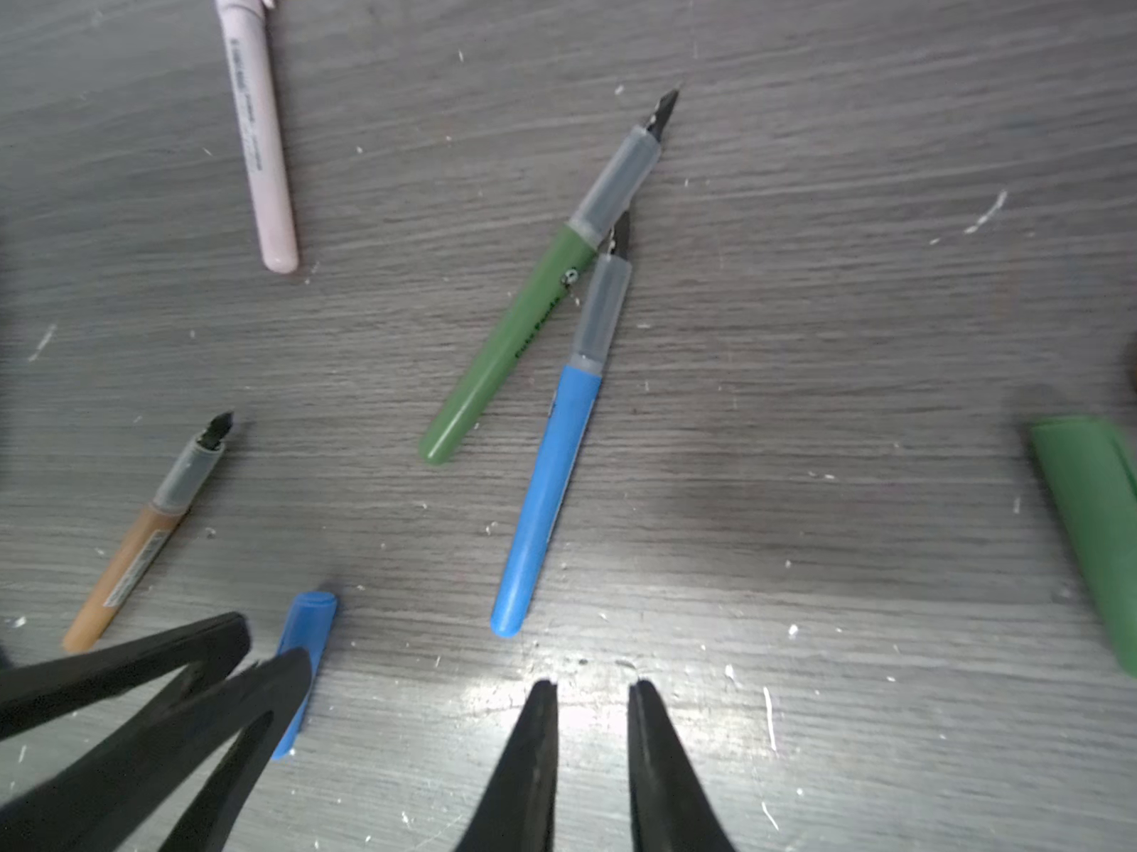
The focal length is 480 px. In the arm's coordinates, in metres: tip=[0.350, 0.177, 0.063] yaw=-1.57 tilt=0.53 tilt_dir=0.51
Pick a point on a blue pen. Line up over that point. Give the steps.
Blue pen: at (550, 479)
Spot straight below the gripper: (649, 611)
Error right in the picture ≈ -0.028 m
Error up in the picture ≈ 0.037 m
Picture right, in the arm's axes = (cos(yaw), sin(yaw)) = (cos(-1.57), sin(-1.57)) = (0.001, -1.000)
Picture up, in the arm's axes = (-sin(yaw), cos(yaw)) = (1.000, 0.001)
Move = error right × picture right + error up × picture up = -0.028 × (0.001, -1.000) + 0.037 × (1.000, 0.001) = (0.037, 0.028) m
Target = tip + move = (0.350, 0.177) + (0.037, 0.028) = (0.387, 0.205) m
Length of the move = √(0.037² + 0.028²) = 0.046 m
Already lined up (within 0.02 m)? 0.046 ≥ 0.02, so no
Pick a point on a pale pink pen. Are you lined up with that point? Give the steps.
Pale pink pen: at (259, 141)
Spot straight below the gripper: (649, 611)
Error right in the picture ≈ -0.132 m
Error up in the picture ≈ 0.141 m
Picture right, in the arm's axes = (cos(yaw), sin(yaw)) = (cos(-1.57), sin(-1.57)) = (0.001, -1.000)
Picture up, in the arm's axes = (-sin(yaw), cos(yaw)) = (1.000, 0.001)
Move = error right × picture right + error up × picture up = -0.132 × (0.001, -1.000) + 0.141 × (1.000, 0.001) = (0.141, 0.132) m
Target = tip + move = (0.350, 0.177) + (0.141, 0.132) = (0.491, 0.309) m
Length of the move = √(0.141² + 0.132²) = 0.193 m
Lined up (within 0.02 m)? 0.193 ≥ 0.02, so no
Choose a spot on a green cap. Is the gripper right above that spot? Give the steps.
Green cap: at (1116, 545)
Spot straight below the gripper: (649, 611)
Error right in the picture ≈ 0.106 m
Error up in the picture ≈ 0.028 m
Picture right, in the arm's axes = (cos(yaw), sin(yaw)) = (cos(-1.57), sin(-1.57)) = (0.001, -1.000)
Picture up, in the arm's axes = (-sin(yaw), cos(yaw)) = (1.000, 0.001)
Move = error right × picture right + error up × picture up = 0.106 × (0.001, -1.000) + 0.028 × (1.000, 0.001) = (0.028, -0.106) m
Target = tip + move = (0.350, 0.177) + (0.028, -0.106) = (0.378, 0.071) m
Length of the move = √(0.028² + (-0.106)²) = 0.110 m
Lined up (within 0.02 m)? 0.110 ≥ 0.02, so no
